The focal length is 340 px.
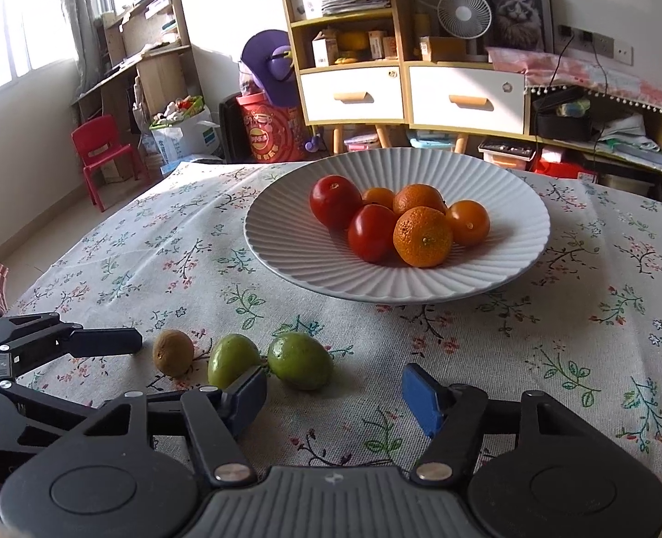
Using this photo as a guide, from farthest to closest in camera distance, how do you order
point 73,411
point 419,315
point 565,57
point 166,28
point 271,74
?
point 166,28 → point 271,74 → point 565,57 → point 419,315 → point 73,411

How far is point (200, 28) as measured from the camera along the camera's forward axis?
132.5 centimetres

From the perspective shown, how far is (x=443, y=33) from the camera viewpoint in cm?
90.1

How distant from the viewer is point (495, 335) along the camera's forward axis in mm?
164

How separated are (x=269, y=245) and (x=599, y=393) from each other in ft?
0.659

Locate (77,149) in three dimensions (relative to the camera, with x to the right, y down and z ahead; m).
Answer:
(-1.435, -0.712, 1.469)

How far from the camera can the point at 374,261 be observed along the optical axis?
0.217 m

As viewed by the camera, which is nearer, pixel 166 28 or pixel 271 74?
pixel 271 74

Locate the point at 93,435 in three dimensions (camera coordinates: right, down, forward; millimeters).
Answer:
(-57, 38, 60)

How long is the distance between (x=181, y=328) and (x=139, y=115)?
171.3cm

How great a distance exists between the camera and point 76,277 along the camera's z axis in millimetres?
303

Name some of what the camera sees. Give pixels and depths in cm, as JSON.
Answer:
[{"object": "red chair", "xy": [101, 150], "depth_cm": 160.1}]

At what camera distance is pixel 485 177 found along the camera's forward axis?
9.86 inches

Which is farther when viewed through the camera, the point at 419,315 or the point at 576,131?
the point at 576,131

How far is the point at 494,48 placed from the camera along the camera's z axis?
812 millimetres

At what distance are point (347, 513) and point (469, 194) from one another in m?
0.255

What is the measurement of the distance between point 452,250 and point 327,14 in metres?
1.057

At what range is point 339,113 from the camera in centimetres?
109.4
